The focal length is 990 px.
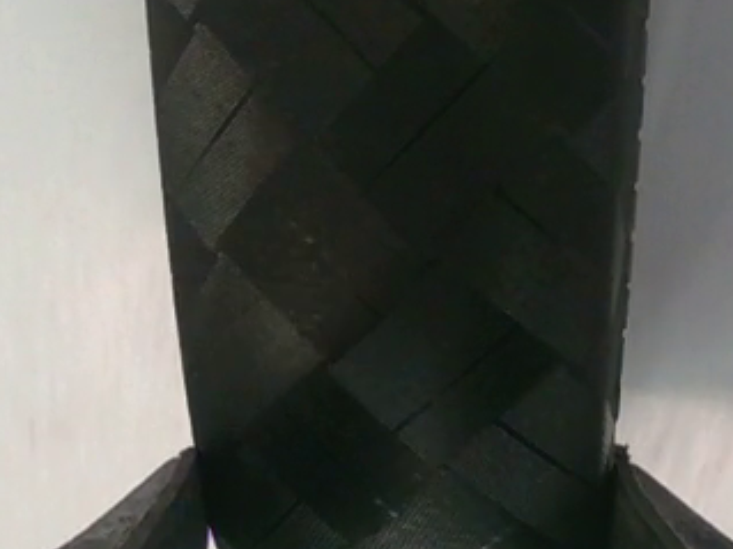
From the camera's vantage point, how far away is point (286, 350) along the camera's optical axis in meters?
0.127

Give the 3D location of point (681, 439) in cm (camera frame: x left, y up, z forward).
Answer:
(-5.3, -2.8, 16.2)

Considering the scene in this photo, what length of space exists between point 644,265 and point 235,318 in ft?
0.216

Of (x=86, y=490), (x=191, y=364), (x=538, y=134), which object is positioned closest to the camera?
(x=538, y=134)

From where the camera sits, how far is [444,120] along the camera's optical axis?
0.116 metres

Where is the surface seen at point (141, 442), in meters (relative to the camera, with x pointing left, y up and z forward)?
(0.045, -0.034, 0.201)

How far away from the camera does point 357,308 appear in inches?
4.84

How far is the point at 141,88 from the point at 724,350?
106 millimetres

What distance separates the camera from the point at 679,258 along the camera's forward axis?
152 mm

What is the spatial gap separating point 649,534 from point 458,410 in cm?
2.8

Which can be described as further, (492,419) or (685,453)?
(685,453)

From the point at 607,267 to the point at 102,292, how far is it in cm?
10.5

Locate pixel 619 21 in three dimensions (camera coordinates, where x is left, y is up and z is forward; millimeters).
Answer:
(-29, 28, 114)

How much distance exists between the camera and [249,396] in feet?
0.431

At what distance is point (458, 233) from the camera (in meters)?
0.119

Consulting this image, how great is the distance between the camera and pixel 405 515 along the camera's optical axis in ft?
0.422

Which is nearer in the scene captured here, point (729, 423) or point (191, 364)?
point (191, 364)

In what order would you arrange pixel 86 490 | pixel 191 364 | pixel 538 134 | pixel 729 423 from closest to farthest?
pixel 538 134, pixel 191 364, pixel 729 423, pixel 86 490

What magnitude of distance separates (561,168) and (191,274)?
0.163 feet

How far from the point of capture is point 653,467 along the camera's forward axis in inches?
6.52

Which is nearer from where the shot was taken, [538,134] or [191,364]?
[538,134]

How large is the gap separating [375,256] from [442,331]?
12 millimetres

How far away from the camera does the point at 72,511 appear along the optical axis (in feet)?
0.705
